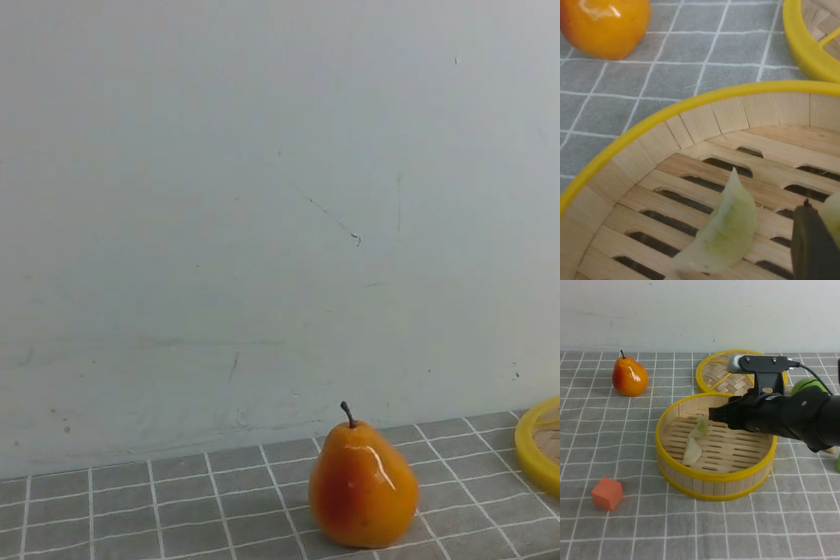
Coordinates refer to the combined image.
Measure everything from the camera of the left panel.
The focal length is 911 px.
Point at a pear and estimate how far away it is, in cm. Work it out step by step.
Position in the image: (362, 491)
Edges: (341, 545), (386, 441)
Apparent size = sqrt((386 - 341)^2 + (545 - 441)^2) = 113 px
Actual size ≈ 7.8 cm
Distance from the camera = focal length * actual size / apparent size = 911 * 7.8 / 113 = 62.9 cm
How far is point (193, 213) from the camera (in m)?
0.693
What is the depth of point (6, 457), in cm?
73.1
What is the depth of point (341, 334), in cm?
76.7
